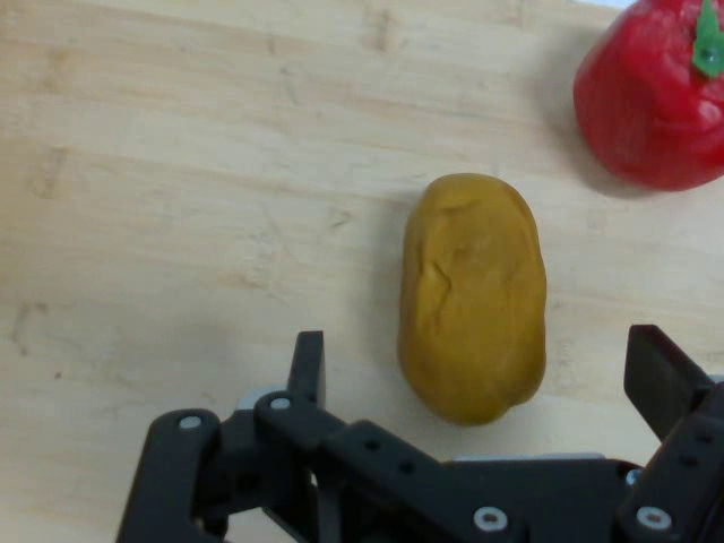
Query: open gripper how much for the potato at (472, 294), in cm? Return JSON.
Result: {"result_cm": 5}
